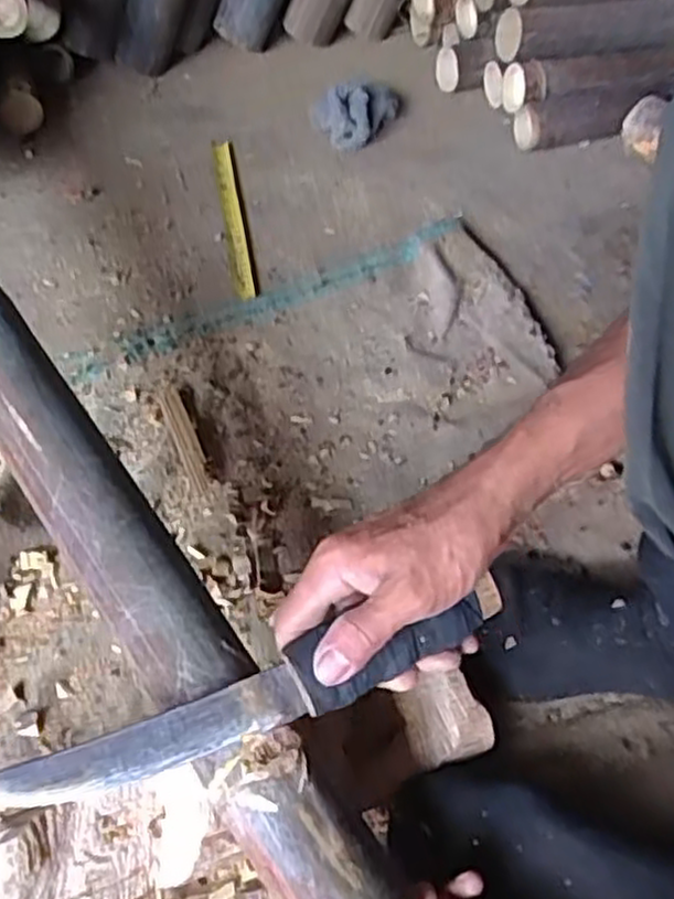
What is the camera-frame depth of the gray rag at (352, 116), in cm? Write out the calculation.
Edge pixels: (333, 147), (392, 88)
Actual span parallel to the image plane: about 10.4 cm
Span in the image = sqrt((392 - 333)^2 + (147 - 88)^2) = 83 px
Focal length: about 810 px
Depth = focal length * actual span / span in the image = 810 * 10.4 / 83 = 101.5 cm
